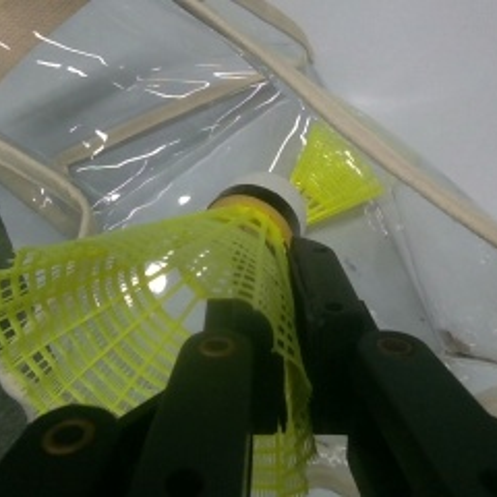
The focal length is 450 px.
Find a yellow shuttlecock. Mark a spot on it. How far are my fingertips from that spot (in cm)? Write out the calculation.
Where the fingertips would meet: at (274, 278), depth: about 11.4 cm
Yellow shuttlecock: at (334, 181), depth: about 31.2 cm
Forward = object depth - fingertip depth = 31.2 - 11.4 = 19.8 cm
Right of the fingertips: about 5.8 cm
Down from the fingertips: about -5.5 cm
Total distance = sqrt(forward^2 + right^2 + down^2) = sqrt(19.8^2 + 5.8^2 + (-5.5)^2) = 21.4 cm
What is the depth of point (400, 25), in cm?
34.3
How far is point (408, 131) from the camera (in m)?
0.334
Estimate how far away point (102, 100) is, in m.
0.325
